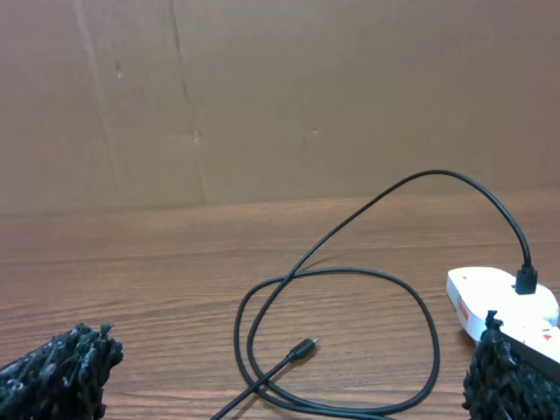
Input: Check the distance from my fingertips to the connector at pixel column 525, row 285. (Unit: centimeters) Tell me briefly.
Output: About 26.1 cm straight-line.
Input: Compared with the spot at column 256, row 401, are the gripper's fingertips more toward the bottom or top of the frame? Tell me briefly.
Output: The gripper's fingertips are nearer the top of the frame than the spot at column 256, row 401.
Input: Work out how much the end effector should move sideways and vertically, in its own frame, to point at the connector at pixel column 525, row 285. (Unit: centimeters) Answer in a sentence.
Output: You'd move 17.6 cm right and 10.0 cm down.
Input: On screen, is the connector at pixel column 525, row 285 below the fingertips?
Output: No.
